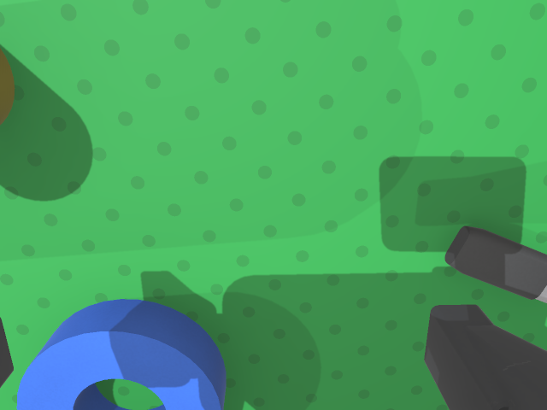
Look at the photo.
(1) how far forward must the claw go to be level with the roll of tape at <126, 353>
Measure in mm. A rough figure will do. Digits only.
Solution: 40
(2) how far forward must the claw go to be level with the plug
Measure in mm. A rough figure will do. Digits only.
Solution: 50
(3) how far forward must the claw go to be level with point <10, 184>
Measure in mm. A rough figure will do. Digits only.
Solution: 59
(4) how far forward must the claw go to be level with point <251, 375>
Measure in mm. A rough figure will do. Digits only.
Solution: 59
